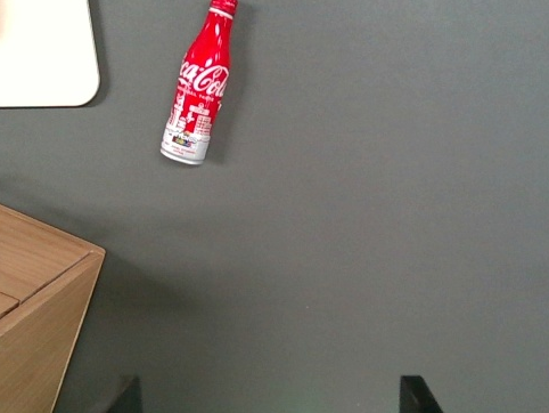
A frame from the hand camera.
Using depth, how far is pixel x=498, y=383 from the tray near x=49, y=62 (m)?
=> It comes to 0.745 m.
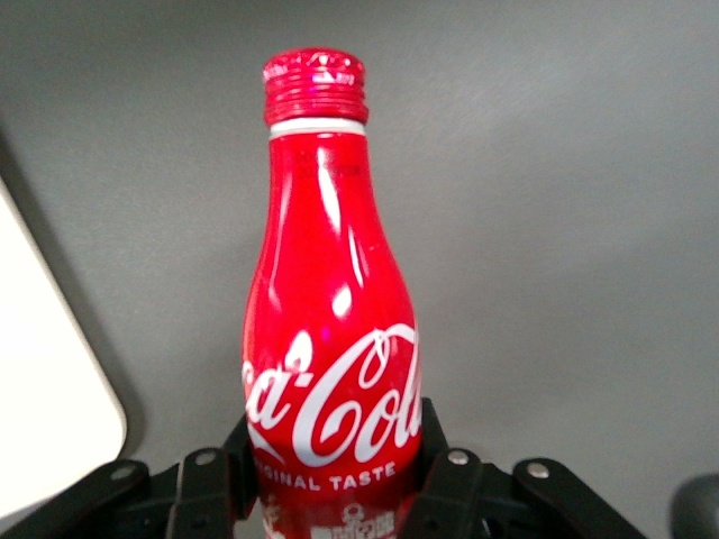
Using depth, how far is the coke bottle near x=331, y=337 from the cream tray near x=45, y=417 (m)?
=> It comes to 0.275 m.
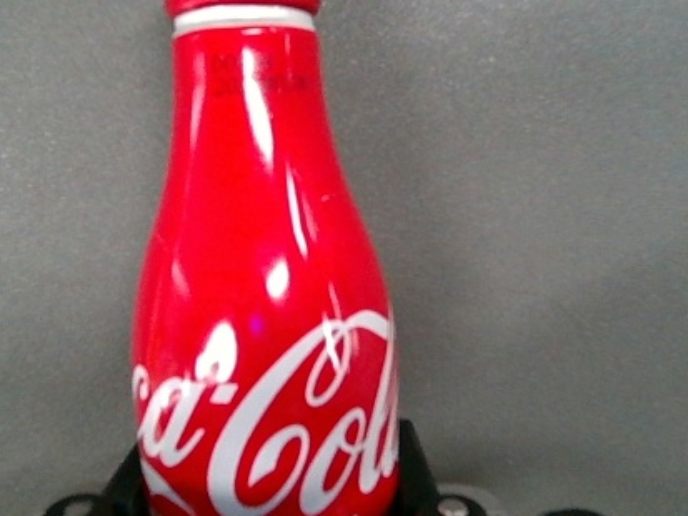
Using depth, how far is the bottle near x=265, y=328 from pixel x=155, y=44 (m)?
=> It comes to 0.078 m.
